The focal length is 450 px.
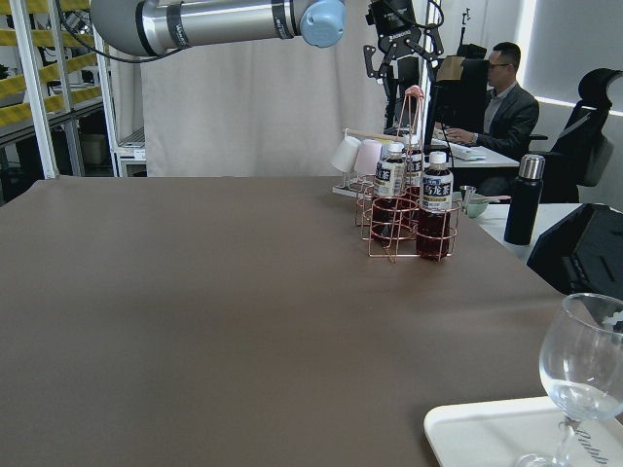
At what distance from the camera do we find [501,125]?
2630 mm

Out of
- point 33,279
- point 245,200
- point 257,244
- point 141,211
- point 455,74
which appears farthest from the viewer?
point 455,74

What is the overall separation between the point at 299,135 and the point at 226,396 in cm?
161.2

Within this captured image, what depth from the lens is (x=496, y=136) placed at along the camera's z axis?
8.728ft

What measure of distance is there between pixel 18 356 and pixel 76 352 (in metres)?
0.07

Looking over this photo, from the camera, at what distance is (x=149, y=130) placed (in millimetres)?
1940

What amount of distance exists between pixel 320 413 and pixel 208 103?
1665mm

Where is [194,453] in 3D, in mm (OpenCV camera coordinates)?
(-123, 230, 467)

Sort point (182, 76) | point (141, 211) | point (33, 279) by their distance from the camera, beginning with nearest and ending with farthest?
point (33, 279)
point (141, 211)
point (182, 76)

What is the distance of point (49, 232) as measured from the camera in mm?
1005

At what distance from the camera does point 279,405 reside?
0.53 metres

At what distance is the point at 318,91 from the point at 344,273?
1.31 metres

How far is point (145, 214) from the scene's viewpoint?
1.12 meters

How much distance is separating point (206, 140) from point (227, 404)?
1.61 meters

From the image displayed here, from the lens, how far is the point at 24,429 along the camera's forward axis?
48.9cm

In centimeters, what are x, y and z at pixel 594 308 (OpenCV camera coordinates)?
(24.4, 6.7, 38.9)

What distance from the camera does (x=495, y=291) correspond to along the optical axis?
0.80 meters

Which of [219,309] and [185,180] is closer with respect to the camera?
[219,309]

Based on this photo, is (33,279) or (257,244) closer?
(33,279)

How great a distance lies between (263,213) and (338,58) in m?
1.07

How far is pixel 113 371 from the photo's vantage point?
58.2 centimetres

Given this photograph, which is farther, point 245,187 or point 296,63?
point 296,63

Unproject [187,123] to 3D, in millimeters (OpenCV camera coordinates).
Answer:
(-542, -472, 1948)
